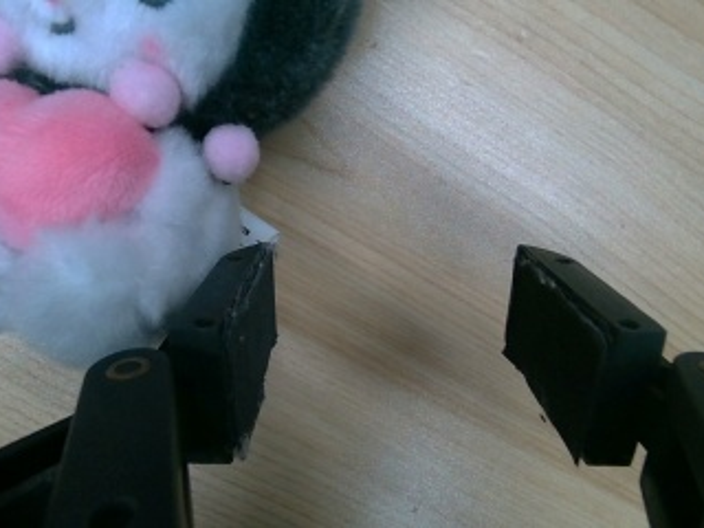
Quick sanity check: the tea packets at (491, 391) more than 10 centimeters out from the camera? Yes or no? not in the image
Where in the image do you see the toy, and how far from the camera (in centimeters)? (53, 185), 6.7 centimeters
